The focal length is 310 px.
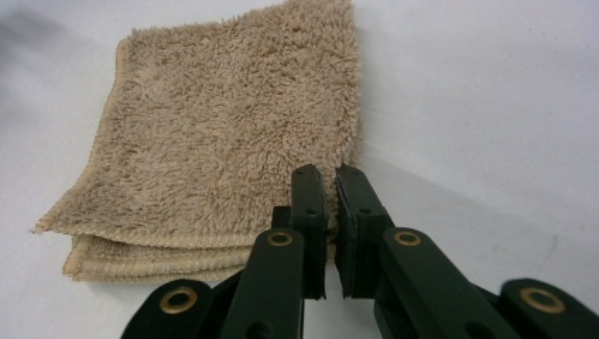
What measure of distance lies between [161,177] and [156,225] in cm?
2.3

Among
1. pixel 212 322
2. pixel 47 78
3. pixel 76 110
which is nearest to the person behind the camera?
pixel 212 322

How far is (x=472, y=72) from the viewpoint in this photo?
129 millimetres

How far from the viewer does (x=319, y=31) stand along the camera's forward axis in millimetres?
130

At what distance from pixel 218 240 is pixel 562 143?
123 mm

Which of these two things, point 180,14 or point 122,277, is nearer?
point 122,277

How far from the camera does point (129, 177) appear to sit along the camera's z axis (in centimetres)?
12.1

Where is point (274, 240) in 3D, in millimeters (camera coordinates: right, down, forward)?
(-5, 16, 70)

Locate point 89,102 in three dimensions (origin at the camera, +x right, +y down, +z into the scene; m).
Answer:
(-0.129, -0.041, 0.188)

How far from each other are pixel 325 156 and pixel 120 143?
9.1 cm

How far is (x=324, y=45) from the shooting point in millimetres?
125

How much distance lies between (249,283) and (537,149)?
112 millimetres

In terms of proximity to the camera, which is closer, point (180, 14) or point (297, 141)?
point (297, 141)

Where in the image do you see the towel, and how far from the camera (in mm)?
[226, 141], 119 mm

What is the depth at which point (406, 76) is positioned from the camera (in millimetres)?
137

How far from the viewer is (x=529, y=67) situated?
0.124 m

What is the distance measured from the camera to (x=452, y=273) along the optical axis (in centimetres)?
5.7

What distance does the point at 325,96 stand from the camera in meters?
0.114
